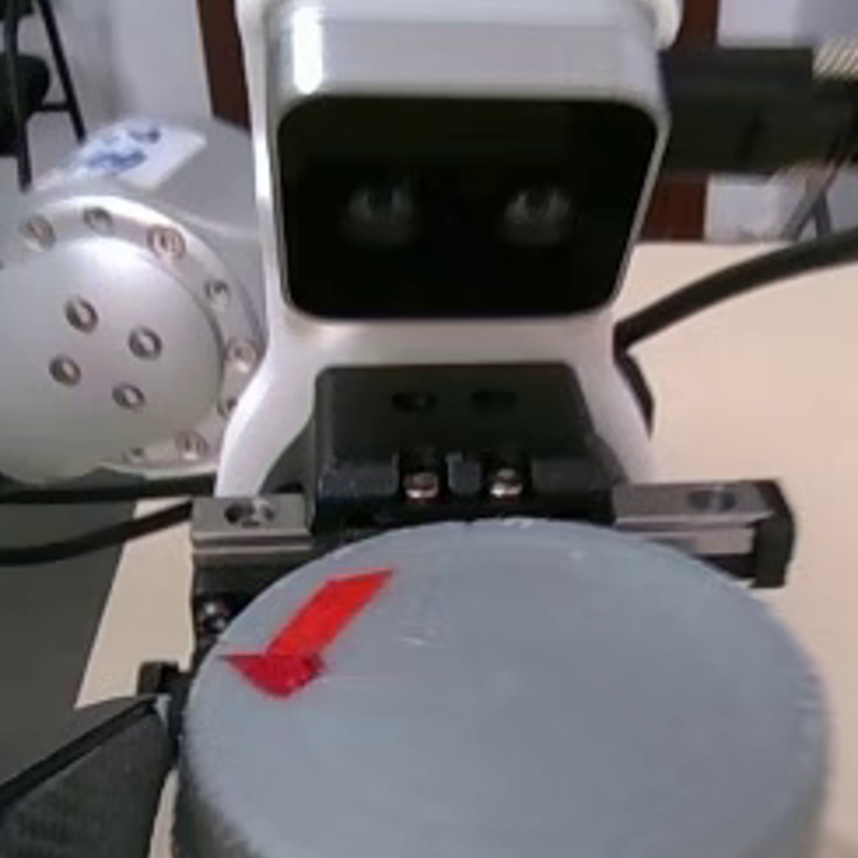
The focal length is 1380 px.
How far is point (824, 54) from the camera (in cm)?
16.7
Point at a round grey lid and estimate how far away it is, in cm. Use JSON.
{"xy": [534, 793], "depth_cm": 9.2}
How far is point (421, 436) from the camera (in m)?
0.172
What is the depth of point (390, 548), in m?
0.119
